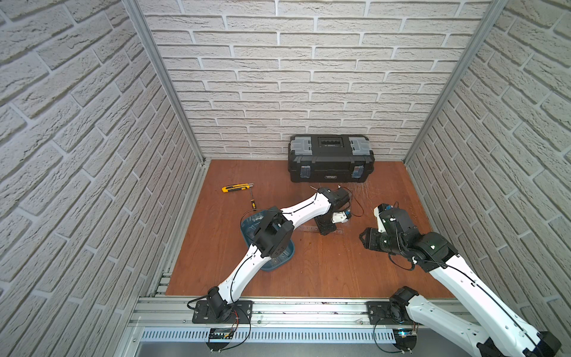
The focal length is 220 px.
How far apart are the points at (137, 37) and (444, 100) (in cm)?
123.5
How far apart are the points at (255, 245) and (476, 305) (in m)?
0.522
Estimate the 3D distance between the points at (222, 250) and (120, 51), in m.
0.770
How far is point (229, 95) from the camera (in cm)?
97.4
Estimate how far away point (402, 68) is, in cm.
88.0
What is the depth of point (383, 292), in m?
0.807
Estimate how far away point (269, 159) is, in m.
1.250
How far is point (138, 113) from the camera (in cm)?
75.5
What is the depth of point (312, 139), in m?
1.077
